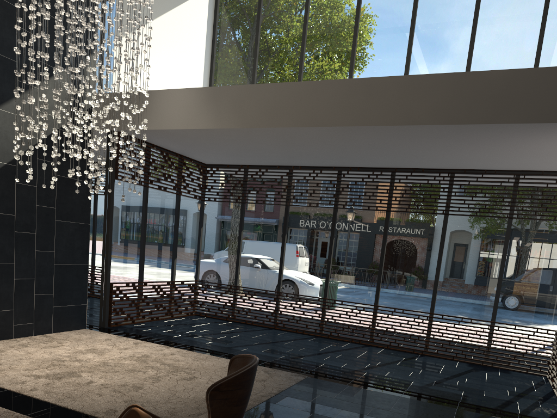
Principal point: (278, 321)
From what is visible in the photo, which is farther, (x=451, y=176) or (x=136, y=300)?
(x=136, y=300)

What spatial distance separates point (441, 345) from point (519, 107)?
358 cm

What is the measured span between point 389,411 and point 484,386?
6.53 ft

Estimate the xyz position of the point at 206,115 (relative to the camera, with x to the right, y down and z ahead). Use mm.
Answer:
(-906, -2597, 5898)

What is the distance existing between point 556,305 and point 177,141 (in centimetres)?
585

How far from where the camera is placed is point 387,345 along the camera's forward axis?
747 centimetres

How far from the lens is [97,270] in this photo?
6.73 meters

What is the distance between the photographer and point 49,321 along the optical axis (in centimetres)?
612

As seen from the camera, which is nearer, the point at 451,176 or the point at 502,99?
the point at 502,99

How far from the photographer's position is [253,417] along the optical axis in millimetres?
3872

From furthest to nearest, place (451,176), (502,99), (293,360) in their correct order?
(451,176), (293,360), (502,99)

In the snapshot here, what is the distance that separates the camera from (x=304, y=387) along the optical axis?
490 centimetres

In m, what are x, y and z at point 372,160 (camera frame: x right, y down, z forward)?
(1.37, -2.34, 6.83)

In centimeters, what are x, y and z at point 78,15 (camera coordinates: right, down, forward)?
(-216, -331, 507)

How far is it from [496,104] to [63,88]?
4.99 metres

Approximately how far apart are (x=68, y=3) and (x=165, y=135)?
2082 millimetres

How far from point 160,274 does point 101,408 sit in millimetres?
4575

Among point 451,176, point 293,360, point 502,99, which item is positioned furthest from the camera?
point 451,176

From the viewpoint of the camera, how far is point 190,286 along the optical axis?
8.68 meters

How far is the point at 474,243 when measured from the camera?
688 cm

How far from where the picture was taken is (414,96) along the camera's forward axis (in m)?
4.86

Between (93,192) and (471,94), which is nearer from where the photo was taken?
(471,94)

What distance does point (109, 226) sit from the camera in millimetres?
6734
